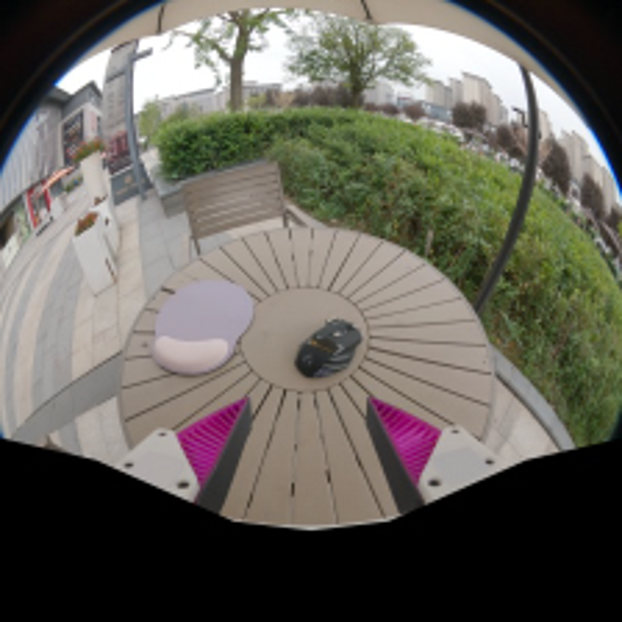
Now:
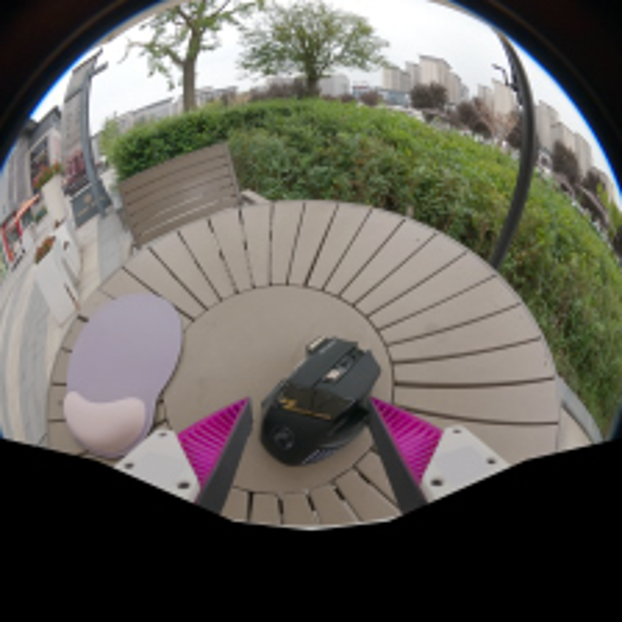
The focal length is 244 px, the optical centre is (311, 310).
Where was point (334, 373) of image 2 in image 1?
[337, 334]
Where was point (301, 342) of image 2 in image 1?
[323, 318]
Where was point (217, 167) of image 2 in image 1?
[268, 181]
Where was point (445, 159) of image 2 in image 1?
[468, 190]
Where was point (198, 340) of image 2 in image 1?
[263, 312]
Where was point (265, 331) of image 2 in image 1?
[303, 312]
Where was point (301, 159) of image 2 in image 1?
[339, 173]
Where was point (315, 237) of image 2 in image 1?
[339, 258]
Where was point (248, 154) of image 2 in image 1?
[291, 161]
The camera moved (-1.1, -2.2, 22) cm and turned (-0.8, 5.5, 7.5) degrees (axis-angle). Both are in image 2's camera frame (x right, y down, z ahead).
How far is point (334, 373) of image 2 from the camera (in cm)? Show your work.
Match in image 1: (337, 334)
Lens distortion: small
Corrected for the turn = (337, 334) rotated by (0.8, -5.5, -7.5) degrees = (316, 328)
Shift in y = 328 - 373 = -45 px
Pixels from centre = 328 - 310 = 18 px
Depth = (focal length * move down - pixels from centre * move ahead) / shift = (244 * (-2.2) - 18 * 22) / (-45) = (-536.8 - 396) / (-45) = -932.8 / (-45) = 20.7 cm
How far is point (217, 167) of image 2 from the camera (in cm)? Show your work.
Match in image 1: (268, 181)
Lens distortion: too large to triangulate
Depth ~ 81.3 cm
